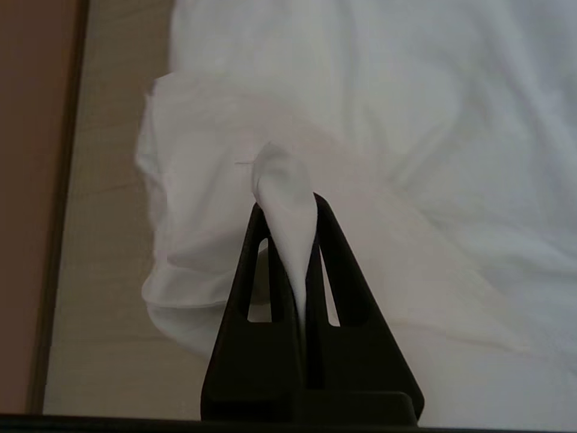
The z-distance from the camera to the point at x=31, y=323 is 0.87 m.
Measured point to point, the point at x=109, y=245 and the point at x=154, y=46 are 0.59 m apart.
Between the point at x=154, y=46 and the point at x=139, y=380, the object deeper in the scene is the point at x=154, y=46.
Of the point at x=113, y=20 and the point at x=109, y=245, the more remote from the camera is the point at x=113, y=20.
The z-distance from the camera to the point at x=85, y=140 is 1.06 m.
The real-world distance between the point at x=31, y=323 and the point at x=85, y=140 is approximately 0.51 m.
